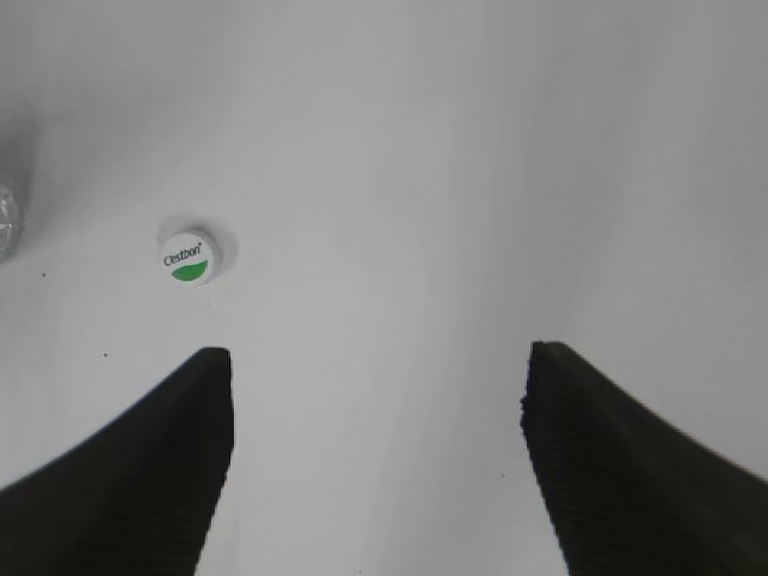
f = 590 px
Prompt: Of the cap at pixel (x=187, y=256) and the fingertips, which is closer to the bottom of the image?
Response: the fingertips

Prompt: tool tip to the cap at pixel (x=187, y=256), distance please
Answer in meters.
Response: 0.23 metres

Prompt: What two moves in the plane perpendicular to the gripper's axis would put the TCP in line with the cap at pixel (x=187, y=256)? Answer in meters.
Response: 0.10 metres to the left; 0.05 metres down

